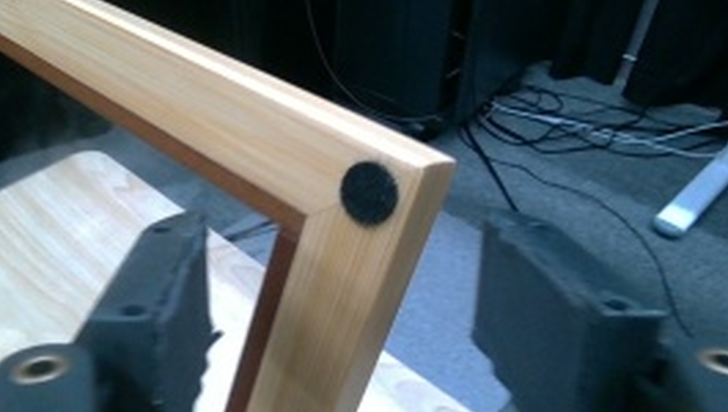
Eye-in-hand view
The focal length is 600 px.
In this image, the depth of pixel (704,160) is roughly 1.75 m.
In camera coordinates, pixel (331,339) has a depth of 0.10 m.
The estimated depth of pixel (699,322) from the camera is 1.30 m.
A straight line from pixel (476,177) to pixel (331,339) would be 1.56 m long.
Along the camera's viewing axis, pixel (476,177) is 1.63 m out.
As the crow flies, pixel (300,396) to pixel (679,223) is 1.57 m.
The distance of pixel (424,34) from pixel (699,322) is about 0.87 m.
Looking through the camera, pixel (424,34) is about 1.49 m away.
